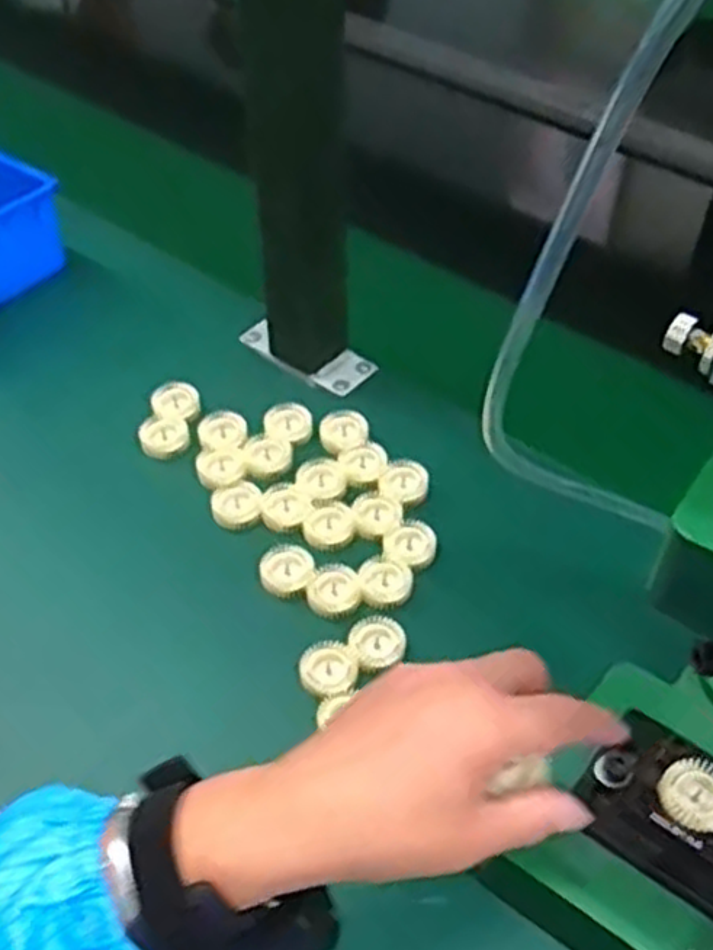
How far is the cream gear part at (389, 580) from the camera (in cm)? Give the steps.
Opposite edges: (358, 577), (414, 577)
Physical size: about 3.3 cm
Size in the image = 414 - 358 = 56 px
Focal length: about 940 px
Distance from the camera = focal length * physical size / size in the image = 940 * 3.3 / 56 = 55.4 cm
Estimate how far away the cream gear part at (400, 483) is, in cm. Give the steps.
Opposite edges: (377, 483), (429, 483)
Physical size: about 3.3 cm
Size in the image = 429 - 377 = 52 px
Distance from the camera = focal length * physical size / size in the image = 940 * 3.3 / 52 = 59.7 cm
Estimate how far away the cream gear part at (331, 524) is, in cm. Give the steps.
Opposite edges: (301, 529), (355, 529)
Physical size: about 3.3 cm
Size in the image = 355 - 301 = 54 px
Distance from the camera = focal length * physical size / size in the image = 940 * 3.3 / 54 = 57.4 cm
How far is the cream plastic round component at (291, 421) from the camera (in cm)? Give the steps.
Opposite edges: (262, 424), (313, 424)
Physical size: about 3.4 cm
Size in the image = 313 - 262 = 51 px
Distance from the camera = focal length * physical size / size in the image = 940 * 3.4 / 51 = 62.7 cm
